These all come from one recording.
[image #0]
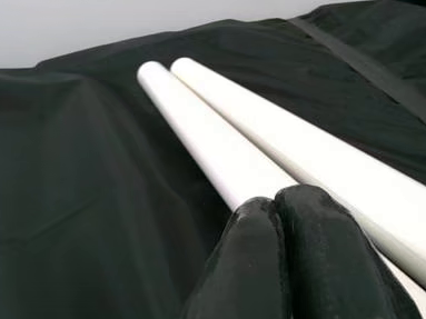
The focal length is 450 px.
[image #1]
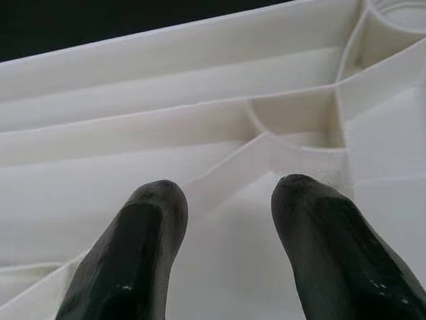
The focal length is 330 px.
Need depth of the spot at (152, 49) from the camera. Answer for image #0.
The camera depth at the spot at (152, 49) is 43.4cm.
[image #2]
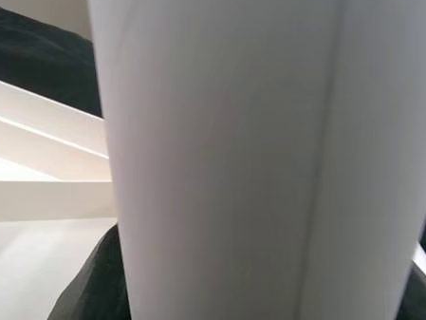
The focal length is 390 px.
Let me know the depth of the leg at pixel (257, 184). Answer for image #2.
From the look of it, the leg at pixel (257, 184) is 5.0cm from the camera.
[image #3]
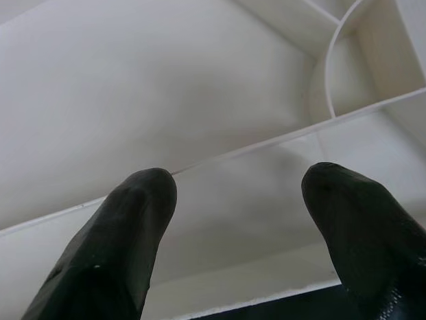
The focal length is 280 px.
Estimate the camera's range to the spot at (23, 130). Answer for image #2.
Along the camera's viewing axis, the spot at (23, 130) is 29.3cm out.
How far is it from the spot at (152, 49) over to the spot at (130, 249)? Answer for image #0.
Straight-line distance, the spot at (152, 49) to the spot at (130, 249): 27.3cm.
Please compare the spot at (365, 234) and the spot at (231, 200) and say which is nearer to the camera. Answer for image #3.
Between the spot at (365, 234) and the spot at (231, 200), the one closer to the camera is the spot at (365, 234).
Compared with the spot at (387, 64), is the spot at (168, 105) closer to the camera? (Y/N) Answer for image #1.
N.
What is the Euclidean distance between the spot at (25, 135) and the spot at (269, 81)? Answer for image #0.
A string stretched from the spot at (25, 135) to the spot at (269, 81) would measure 18.0cm.
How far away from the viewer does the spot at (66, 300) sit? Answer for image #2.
In camera coordinates, the spot at (66, 300) has a depth of 6.1cm.
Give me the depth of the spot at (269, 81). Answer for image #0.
The spot at (269, 81) sits 34.3cm from the camera.
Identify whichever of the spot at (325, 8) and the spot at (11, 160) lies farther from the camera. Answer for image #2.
Depth comparison of the spot at (325, 8) and the spot at (11, 160): the farther is the spot at (11, 160).
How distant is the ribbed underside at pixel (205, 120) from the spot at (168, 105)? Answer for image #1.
The real-world distance between the spot at (168, 105) and the ribbed underside at pixel (205, 120) is approximately 3.5cm.
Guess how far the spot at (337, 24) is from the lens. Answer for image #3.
The spot at (337, 24) lies at roughly 11.0cm from the camera.
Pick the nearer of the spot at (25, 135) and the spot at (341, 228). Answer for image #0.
Comparing how far the spot at (25, 135) and the spot at (341, 228) are from the camera, the nearer is the spot at (341, 228).
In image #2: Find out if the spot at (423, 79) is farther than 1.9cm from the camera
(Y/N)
Y.
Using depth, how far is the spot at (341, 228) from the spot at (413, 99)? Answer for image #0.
A string stretched from the spot at (341, 228) to the spot at (413, 99) would measure 24.7cm.
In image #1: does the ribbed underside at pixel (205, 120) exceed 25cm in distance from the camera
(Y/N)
N.
